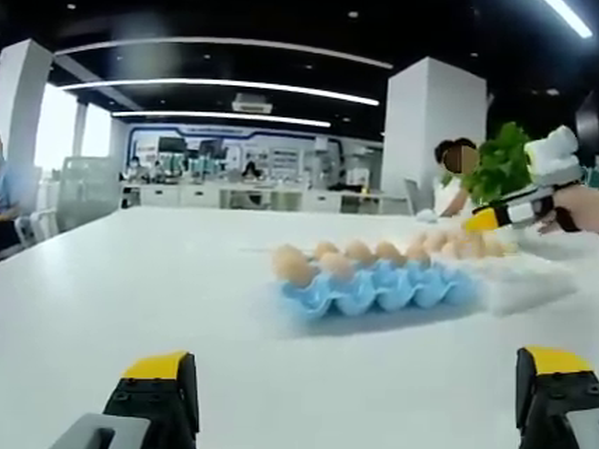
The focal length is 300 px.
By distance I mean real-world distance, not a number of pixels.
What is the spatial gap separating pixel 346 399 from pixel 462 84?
4.14 meters

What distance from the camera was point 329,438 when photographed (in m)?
0.14

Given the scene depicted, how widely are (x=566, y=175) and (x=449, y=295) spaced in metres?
0.22

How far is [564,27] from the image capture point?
5.260ft

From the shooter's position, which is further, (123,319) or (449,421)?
(123,319)

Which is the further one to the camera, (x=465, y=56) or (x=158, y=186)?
(x=465, y=56)

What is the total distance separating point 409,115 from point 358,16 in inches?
59.42

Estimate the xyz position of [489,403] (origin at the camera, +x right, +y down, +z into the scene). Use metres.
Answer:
(0.127, 0.131, 0.150)

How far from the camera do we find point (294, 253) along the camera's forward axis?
13.82 inches

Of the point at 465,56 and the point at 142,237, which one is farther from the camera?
the point at 465,56

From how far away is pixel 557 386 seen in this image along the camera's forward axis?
56mm

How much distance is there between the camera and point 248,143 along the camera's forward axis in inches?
220.46

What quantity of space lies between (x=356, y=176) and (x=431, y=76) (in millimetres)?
1660

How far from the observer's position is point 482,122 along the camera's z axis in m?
3.27

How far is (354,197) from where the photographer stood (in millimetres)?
3087

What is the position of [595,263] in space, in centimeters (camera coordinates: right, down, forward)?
(77.5, 11.6, 48.8)

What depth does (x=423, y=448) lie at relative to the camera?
12.4 centimetres
